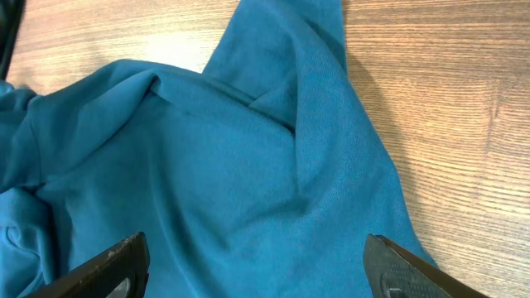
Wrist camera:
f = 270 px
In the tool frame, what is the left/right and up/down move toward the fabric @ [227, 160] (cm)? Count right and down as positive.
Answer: (-3.6, 5.2)
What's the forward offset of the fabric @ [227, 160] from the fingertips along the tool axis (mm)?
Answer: 168
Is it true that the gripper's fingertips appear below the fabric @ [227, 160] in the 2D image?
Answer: yes
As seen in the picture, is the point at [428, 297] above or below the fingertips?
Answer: below
